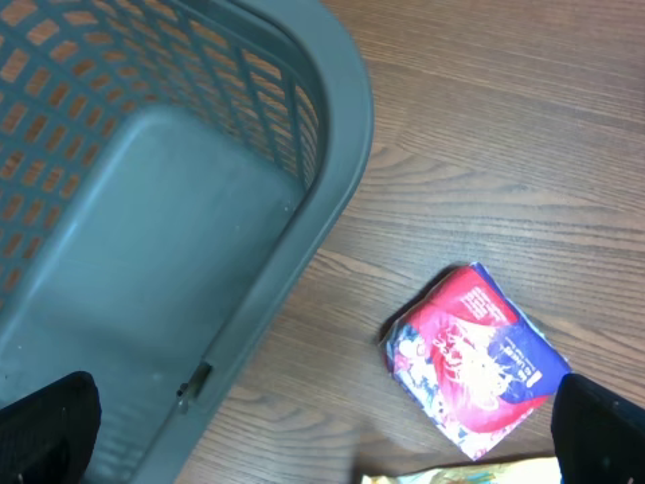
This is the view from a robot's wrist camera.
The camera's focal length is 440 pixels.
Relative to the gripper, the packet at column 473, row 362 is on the right.
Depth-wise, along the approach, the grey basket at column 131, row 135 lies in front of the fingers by 39 cm.
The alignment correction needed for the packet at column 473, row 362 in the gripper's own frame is 13 cm right and 19 cm down.
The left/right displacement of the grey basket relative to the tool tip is 20 cm left.
